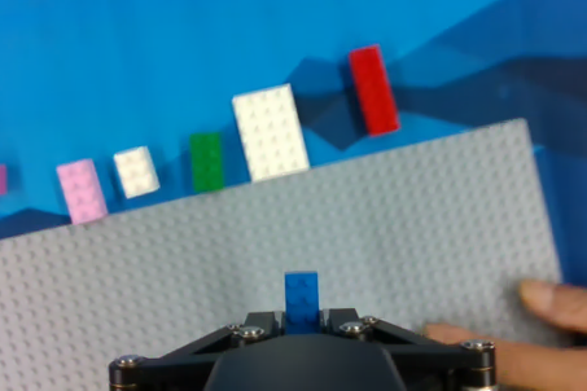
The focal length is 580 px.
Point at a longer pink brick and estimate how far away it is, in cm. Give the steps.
Pixel: (77, 172)
Edge pixels: (74, 163), (90, 220)
Size in the image = sqrt((90 - 74)^2 + (220 - 163)^2) = 59 px
Physical size ≈ 3.2 cm
Distance = focal length * physical size / size in the image = 580 * 3.2 / 59 = 31.5 cm
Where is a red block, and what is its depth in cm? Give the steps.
Pixel: (379, 108)
Edge pixels: (362, 48), (386, 132)
Size in the image = sqrt((386 - 362)^2 + (132 - 48)^2) = 87 px
Physical size ≈ 4.7 cm
Distance = focal length * physical size / size in the image = 580 * 4.7 / 87 = 31.3 cm
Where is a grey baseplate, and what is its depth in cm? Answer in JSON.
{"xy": [414, 222], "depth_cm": 32.9}
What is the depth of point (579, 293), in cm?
30.3
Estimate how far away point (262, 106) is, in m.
0.321
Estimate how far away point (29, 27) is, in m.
0.322
